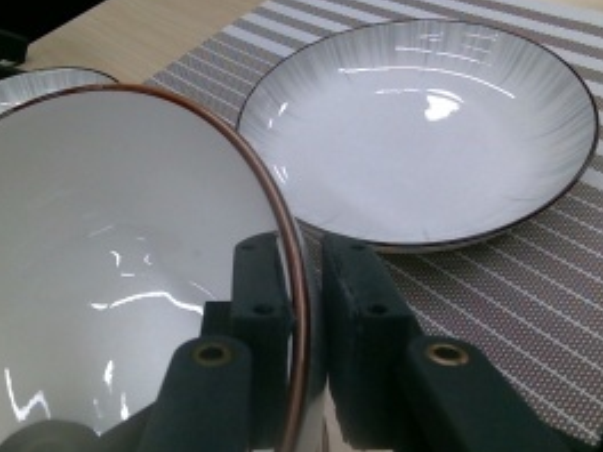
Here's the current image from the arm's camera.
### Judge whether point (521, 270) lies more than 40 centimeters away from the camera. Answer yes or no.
no

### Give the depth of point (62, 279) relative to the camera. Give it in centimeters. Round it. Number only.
18

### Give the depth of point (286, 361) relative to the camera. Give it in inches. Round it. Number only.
3

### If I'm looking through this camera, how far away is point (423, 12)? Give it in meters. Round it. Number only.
0.39

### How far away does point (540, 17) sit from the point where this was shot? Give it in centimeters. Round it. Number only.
37

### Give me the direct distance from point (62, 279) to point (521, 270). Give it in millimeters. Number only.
200

